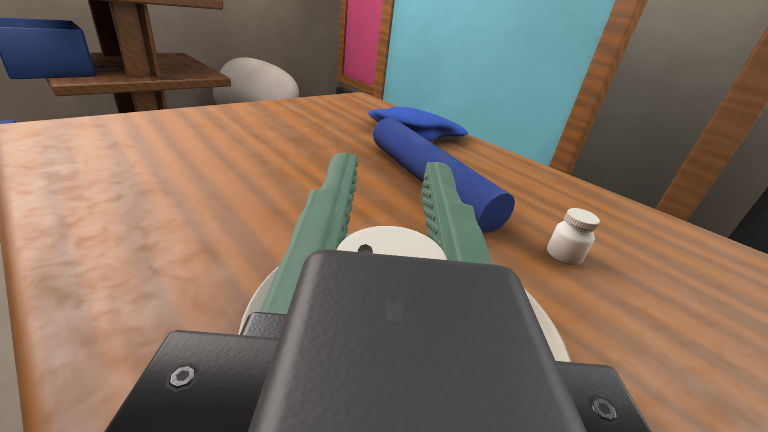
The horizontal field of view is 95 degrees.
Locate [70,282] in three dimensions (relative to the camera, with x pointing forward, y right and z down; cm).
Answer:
(31.6, -28.0, 5.9)

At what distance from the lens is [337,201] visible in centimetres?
12.5

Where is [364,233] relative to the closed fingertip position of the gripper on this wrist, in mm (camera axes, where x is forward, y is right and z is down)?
(-61, -9, 25)

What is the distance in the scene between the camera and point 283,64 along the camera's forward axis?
11.197 feet

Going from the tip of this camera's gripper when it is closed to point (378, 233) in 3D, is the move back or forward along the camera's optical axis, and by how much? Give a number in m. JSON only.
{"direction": "back", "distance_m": 0.060}

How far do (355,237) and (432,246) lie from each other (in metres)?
0.02

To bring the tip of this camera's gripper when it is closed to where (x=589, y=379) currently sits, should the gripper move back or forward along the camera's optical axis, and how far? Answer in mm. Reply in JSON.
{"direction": "back", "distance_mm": 106}

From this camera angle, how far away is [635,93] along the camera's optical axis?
6.833ft

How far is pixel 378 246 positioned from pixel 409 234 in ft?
0.04

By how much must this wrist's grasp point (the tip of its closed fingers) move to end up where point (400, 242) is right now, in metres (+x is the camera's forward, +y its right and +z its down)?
(-0.063, 0.002, 0.028)

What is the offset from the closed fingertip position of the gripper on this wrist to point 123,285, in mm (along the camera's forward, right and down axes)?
(154, -239, 83)

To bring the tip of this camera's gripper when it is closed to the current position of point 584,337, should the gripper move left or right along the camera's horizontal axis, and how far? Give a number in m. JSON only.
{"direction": "right", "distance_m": 0.188}

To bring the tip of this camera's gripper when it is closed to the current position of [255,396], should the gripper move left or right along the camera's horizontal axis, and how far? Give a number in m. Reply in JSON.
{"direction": "left", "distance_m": 0.022}

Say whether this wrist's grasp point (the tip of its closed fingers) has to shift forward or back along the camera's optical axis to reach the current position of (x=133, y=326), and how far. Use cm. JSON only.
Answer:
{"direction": "forward", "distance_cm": 11.9}

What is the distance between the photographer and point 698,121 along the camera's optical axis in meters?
1.92

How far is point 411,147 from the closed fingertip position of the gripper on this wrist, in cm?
41.4

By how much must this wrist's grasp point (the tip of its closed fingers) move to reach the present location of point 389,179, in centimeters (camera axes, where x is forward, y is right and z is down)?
(40.6, 0.6, -3.9)

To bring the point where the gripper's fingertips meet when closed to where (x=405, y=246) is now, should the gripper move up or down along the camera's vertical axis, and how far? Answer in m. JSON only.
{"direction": "down", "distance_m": 0.029}

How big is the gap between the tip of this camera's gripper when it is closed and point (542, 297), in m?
0.29
